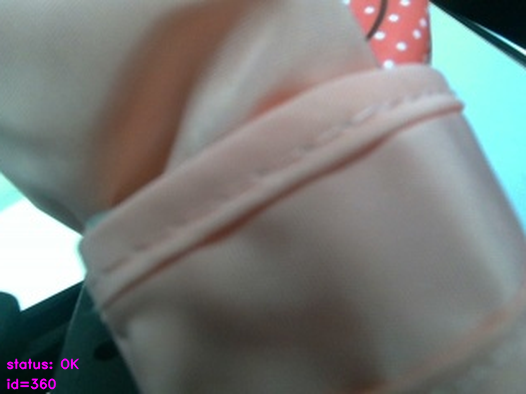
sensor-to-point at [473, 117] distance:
0.414 m
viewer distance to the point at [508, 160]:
0.390 m
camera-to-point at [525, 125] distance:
0.415 m
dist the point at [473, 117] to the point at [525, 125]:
0.058 m
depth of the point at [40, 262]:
0.302 m
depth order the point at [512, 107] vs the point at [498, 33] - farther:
the point at [498, 33]
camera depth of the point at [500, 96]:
0.435 m
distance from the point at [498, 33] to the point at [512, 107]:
0.138 m
